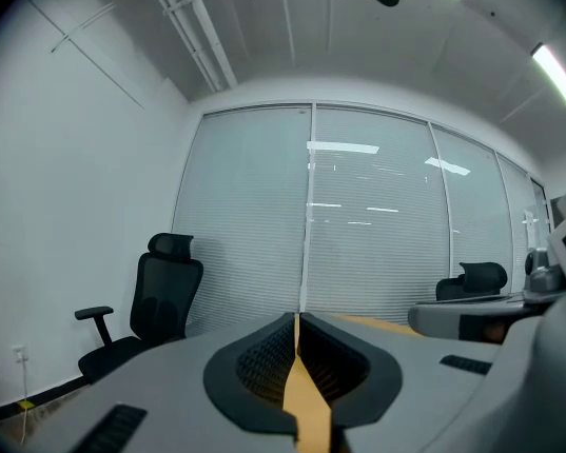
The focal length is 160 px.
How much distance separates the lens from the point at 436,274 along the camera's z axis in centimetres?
80.9

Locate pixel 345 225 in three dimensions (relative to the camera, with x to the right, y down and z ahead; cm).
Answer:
(40.1, -0.6, 97.9)

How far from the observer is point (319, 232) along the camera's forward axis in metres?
0.995

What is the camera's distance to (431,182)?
936 mm

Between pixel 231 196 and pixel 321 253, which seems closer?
pixel 321 253

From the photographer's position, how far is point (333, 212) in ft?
3.305

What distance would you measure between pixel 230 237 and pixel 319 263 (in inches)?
25.04

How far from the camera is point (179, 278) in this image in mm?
840

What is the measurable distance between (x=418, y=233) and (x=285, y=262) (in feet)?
3.160

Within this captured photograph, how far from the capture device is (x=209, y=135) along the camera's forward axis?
52.12 inches

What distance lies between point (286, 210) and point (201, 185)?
732mm

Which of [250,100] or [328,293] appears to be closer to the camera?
[328,293]

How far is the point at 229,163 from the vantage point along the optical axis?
121.6cm

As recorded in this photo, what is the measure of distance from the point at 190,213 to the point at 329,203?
1.061 meters

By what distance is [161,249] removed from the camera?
904 mm

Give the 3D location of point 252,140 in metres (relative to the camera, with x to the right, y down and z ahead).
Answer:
(-0.256, -0.702, 1.225)

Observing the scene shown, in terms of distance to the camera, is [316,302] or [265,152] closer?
[316,302]
